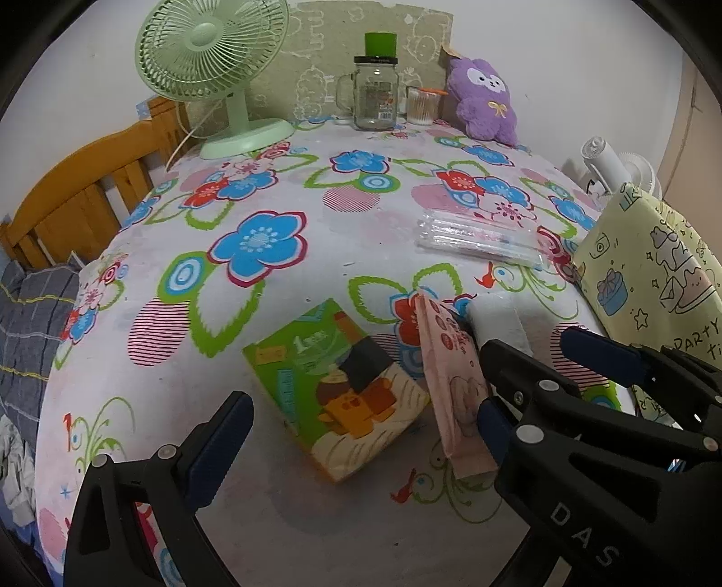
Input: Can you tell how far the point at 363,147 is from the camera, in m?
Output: 0.338 m.
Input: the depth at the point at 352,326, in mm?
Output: 129 mm.
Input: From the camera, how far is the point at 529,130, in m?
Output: 0.519 m.
